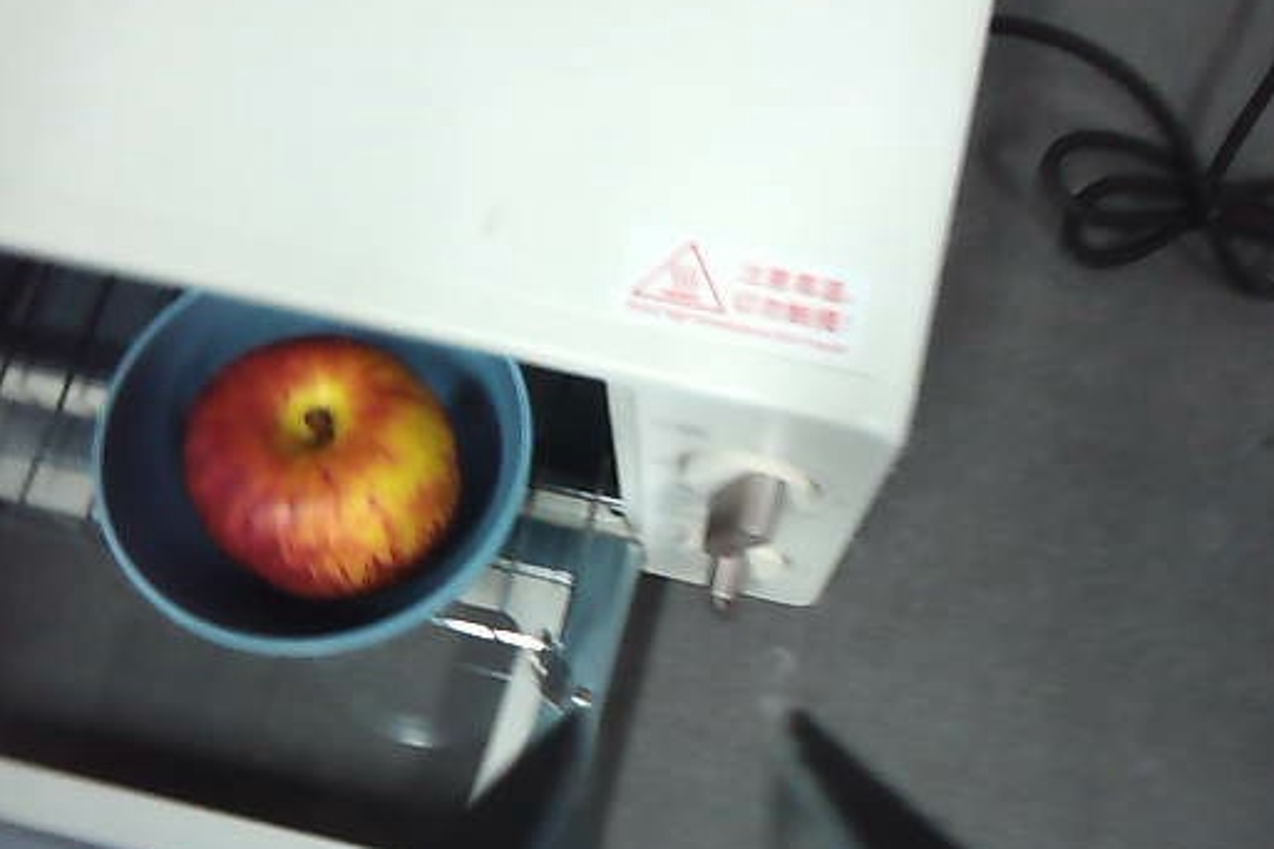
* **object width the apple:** 3 in
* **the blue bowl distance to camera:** 11 in
